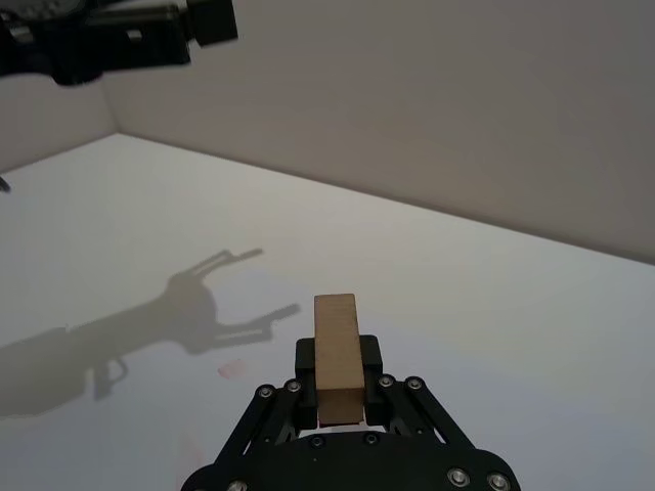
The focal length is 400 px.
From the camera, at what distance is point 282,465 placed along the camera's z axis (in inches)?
3.99

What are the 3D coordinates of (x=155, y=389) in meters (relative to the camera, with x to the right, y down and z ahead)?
(-0.116, 0.095, 0.264)

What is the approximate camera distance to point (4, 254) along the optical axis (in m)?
0.403

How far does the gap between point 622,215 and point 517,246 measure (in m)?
0.081

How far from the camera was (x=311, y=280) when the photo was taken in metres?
0.337

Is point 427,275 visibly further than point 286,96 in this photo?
No

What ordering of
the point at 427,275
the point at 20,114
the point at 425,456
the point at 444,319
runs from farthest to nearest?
the point at 20,114 → the point at 427,275 → the point at 444,319 → the point at 425,456

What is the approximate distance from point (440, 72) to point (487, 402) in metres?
0.265

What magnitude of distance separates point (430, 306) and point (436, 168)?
5.93 inches

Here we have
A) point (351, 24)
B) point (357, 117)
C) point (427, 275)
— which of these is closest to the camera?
point (427, 275)

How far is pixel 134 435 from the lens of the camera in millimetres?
240

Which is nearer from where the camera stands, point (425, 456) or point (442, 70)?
point (425, 456)

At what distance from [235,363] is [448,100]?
0.916ft

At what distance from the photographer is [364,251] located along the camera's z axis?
0.365m

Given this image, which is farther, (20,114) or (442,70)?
(20,114)

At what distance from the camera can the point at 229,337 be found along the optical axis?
0.294m

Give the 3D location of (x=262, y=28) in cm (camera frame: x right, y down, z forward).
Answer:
(-7.2, -23.2, 42.5)

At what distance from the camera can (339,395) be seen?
146 mm

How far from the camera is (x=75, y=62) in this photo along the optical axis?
177 mm

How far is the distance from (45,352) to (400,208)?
13.15 inches

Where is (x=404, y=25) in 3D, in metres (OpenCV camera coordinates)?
(0.064, -0.189, 0.341)

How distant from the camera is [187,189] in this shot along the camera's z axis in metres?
0.487

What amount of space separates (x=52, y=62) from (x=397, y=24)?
27.1 cm
